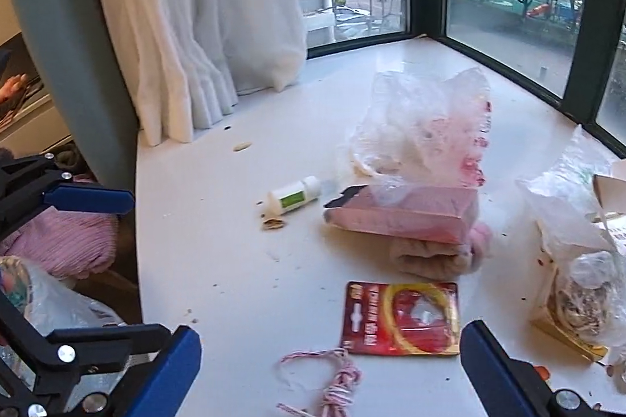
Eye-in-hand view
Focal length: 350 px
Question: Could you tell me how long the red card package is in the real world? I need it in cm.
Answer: 11.7 centimeters

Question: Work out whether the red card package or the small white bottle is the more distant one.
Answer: the small white bottle

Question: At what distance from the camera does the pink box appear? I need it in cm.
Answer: 32.8 centimeters

